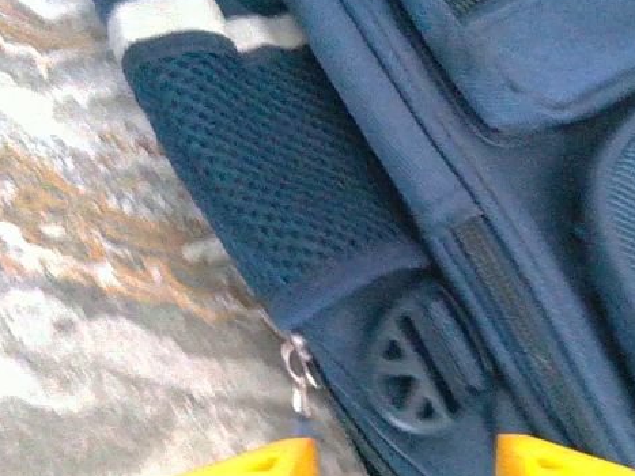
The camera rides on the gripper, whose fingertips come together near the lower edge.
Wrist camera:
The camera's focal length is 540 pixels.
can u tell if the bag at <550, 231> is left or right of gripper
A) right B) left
A) right
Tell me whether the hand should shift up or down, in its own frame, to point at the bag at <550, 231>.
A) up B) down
A) up
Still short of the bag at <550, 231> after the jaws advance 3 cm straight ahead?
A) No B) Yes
B) Yes
